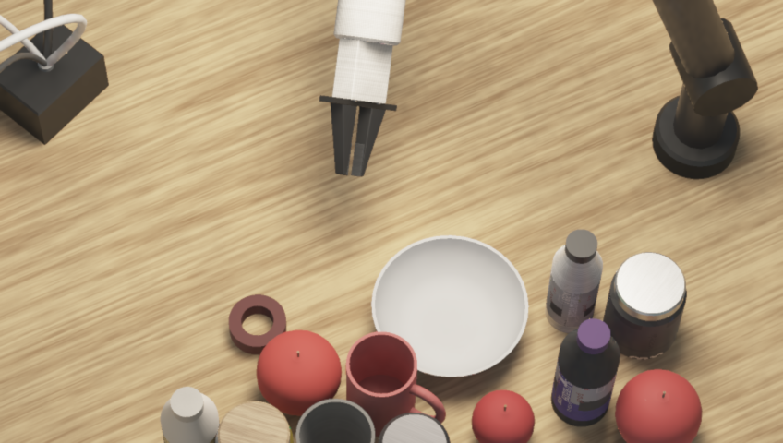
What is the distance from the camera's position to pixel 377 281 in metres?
2.33

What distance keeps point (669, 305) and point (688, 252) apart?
0.498 ft

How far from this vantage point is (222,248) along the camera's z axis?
2389 mm

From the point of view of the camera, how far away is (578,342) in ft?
7.18

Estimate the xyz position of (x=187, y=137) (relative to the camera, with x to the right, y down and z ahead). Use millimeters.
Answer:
(-209, -86, 2448)

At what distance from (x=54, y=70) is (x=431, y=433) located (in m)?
0.57

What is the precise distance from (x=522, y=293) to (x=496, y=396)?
0.389ft

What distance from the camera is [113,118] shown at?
2.46 metres

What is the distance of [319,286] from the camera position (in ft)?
7.78

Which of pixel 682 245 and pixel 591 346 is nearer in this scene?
pixel 591 346

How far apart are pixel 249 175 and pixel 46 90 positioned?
22.1 cm

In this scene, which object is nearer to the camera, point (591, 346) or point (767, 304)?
point (591, 346)

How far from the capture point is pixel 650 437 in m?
2.24

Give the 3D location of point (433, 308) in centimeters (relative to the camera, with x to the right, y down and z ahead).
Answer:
(4.1, 8.6, 235.7)

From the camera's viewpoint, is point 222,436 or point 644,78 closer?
point 222,436

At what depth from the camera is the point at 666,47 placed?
250.8cm

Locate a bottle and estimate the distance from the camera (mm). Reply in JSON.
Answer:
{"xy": [585, 374], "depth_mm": 2206}

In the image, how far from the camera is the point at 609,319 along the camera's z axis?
2.31 m
